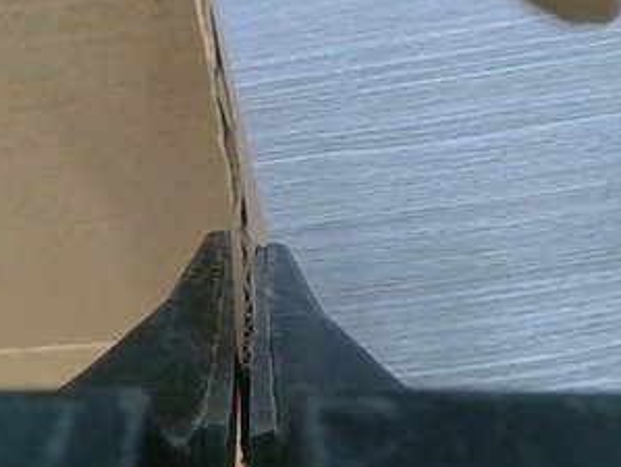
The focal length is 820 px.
Does the spot at pixel column 387, row 36 sit beyond the 200 millimeters mark from the camera?
Yes
Does the spot at pixel column 266, row 198 sit beyond the 200 millimeters mark from the camera?
Yes
Does the spot at pixel column 455, row 239 sit beyond the 170 millimeters mark from the camera?
Yes
Does the spot at pixel column 557, row 382 sit beyond the 170 millimeters mark from the camera?
Yes
